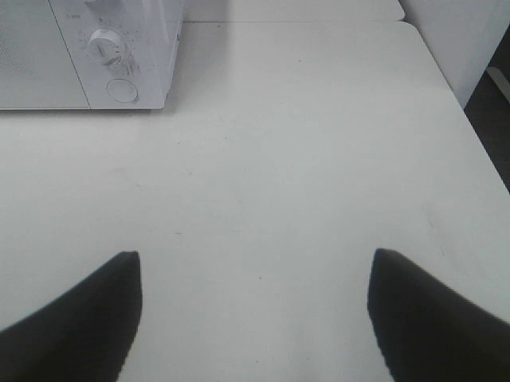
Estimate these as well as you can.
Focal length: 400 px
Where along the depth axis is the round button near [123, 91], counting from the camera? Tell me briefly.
The round button near [123, 91] has a depth from the camera of 48.7 cm.
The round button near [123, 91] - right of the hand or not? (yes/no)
No
